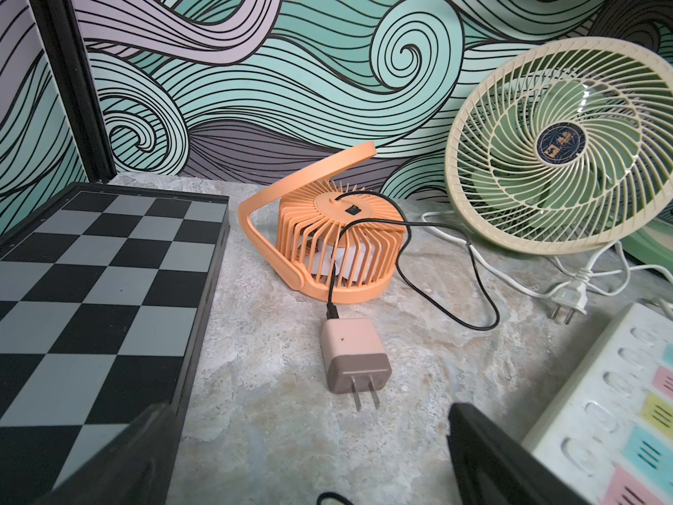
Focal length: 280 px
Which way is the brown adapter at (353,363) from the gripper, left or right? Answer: Right.
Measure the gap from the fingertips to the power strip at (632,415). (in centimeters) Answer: 22.6cm.
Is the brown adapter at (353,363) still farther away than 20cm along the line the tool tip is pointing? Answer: Nope.
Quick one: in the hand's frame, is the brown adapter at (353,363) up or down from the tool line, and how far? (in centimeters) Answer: Down 5.8cm.
